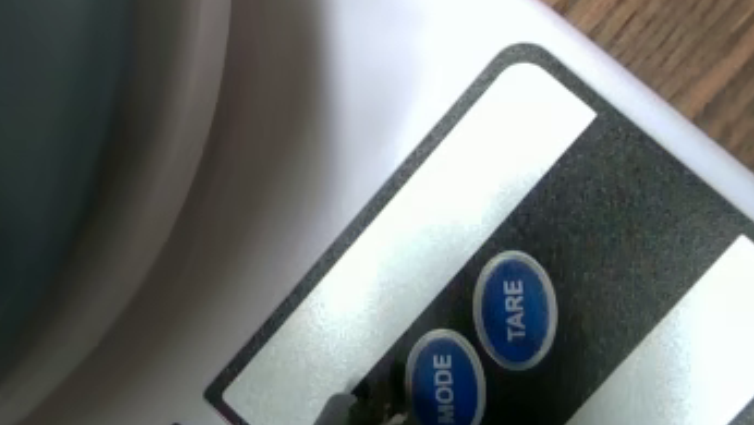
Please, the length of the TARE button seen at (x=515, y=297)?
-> 16 mm
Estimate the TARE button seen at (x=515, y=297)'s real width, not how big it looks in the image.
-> 11 mm
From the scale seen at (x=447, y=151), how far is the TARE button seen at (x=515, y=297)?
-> 22 mm
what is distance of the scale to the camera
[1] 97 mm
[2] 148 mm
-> 1
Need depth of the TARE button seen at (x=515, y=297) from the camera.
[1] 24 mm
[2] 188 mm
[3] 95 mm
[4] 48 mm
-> 3
